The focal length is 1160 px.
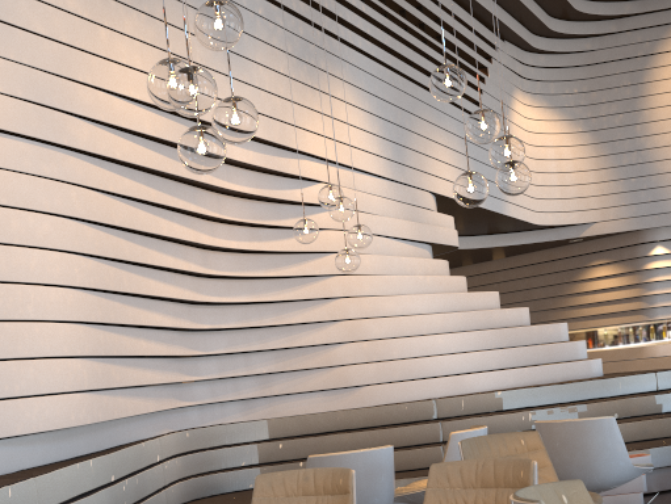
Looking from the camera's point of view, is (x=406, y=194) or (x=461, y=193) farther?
(x=406, y=194)

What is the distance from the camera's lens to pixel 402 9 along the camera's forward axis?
470 inches

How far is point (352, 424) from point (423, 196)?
3.08 m

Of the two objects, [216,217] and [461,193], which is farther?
[216,217]

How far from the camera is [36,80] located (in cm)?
580

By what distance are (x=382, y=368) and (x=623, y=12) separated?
353 inches

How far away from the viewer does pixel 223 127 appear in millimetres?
4143

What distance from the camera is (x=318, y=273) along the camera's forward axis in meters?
9.15

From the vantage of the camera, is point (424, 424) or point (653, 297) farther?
point (653, 297)

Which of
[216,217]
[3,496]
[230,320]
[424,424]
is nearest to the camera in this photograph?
[3,496]

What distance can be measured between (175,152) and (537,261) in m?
11.8

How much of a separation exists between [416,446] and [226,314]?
76.5 inches

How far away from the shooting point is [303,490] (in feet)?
18.3

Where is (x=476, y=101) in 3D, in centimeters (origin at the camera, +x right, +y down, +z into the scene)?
(160, -171, 1399)

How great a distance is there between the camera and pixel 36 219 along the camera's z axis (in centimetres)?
563

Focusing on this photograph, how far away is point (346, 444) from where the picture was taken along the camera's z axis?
908cm

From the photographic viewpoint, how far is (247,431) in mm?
8914

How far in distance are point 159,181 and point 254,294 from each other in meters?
1.84

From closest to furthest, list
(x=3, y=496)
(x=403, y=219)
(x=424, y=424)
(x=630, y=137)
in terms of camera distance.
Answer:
(x=3, y=496) → (x=424, y=424) → (x=403, y=219) → (x=630, y=137)

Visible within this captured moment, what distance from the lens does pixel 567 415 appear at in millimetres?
9718

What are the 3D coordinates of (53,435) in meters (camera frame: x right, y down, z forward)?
(-1.45, 0.93, 5.80)

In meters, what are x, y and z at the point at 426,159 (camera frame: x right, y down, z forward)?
(0.88, -0.89, 11.75)

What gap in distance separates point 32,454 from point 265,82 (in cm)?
376
